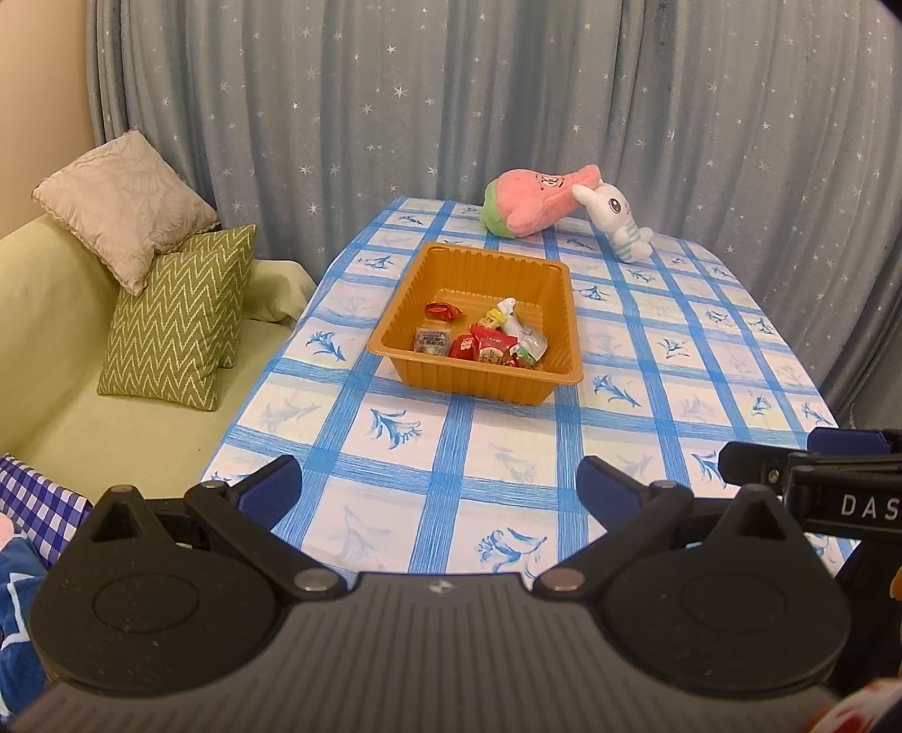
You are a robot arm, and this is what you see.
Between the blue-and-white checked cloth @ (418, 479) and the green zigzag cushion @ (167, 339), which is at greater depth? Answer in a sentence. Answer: Of the blue-and-white checked cloth @ (418, 479) and the green zigzag cushion @ (167, 339), the one sitting further away is the green zigzag cushion.
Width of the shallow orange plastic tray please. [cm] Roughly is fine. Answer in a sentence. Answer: The breadth of the shallow orange plastic tray is about 22 cm.
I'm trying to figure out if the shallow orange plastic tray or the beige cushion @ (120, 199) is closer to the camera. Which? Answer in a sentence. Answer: Between the shallow orange plastic tray and the beige cushion @ (120, 199), the one more in the foreground is the shallow orange plastic tray.
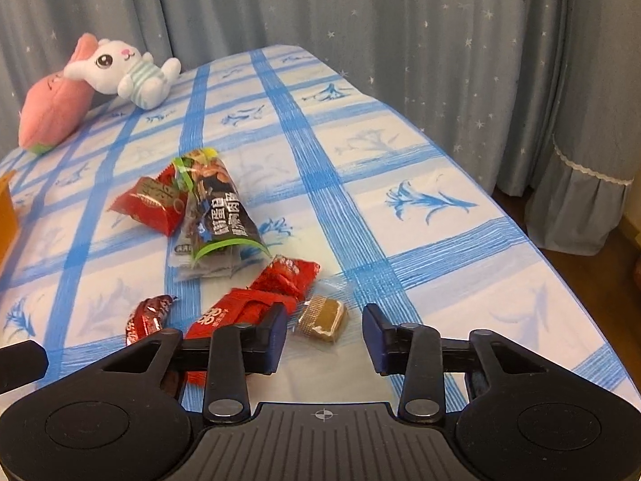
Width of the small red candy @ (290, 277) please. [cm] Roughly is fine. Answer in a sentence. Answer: The breadth of the small red candy @ (290, 277) is about 3 cm.
